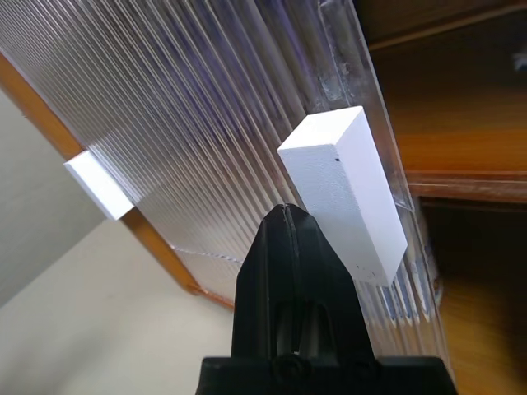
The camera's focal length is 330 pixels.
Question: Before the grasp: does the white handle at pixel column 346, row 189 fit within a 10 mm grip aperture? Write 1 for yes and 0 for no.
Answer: 0

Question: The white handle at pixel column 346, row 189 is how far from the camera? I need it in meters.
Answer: Looks like 0.083 m.

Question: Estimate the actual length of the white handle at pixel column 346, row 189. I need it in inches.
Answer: It comes to about 2.2 in.

